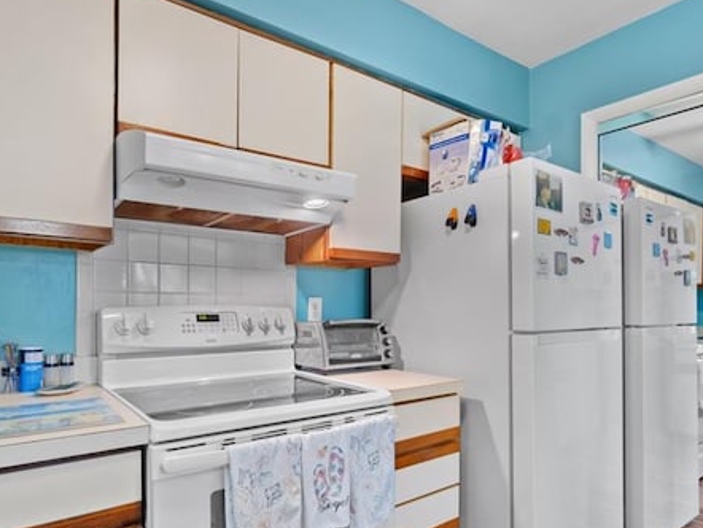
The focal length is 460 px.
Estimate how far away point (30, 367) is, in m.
1.430
